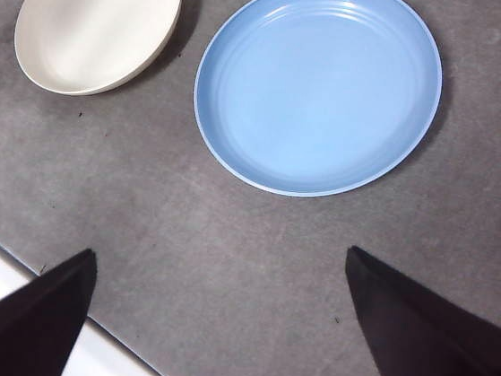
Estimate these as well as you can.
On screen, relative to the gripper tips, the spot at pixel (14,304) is lower.
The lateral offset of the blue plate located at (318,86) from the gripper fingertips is 8.5 centimetres right.
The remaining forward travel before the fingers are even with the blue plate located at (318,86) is 25.0 centimetres.
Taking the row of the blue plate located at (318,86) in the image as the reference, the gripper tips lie below it.
